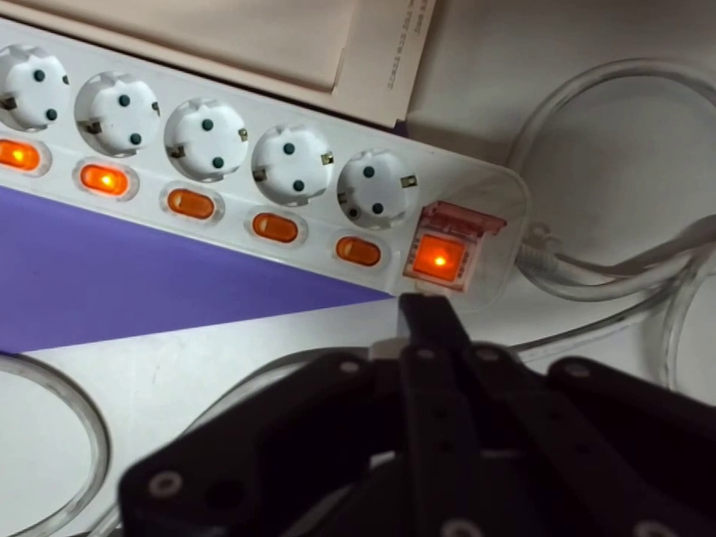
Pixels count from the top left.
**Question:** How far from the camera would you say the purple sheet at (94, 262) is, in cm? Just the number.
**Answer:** 29.4

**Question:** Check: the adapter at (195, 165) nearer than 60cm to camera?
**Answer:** yes

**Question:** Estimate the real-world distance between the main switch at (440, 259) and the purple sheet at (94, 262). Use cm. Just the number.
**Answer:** 18.7

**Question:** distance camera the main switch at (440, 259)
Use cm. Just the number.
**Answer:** 27.3

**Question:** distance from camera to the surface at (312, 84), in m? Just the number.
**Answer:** 0.286

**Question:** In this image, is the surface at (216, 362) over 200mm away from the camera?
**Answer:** yes

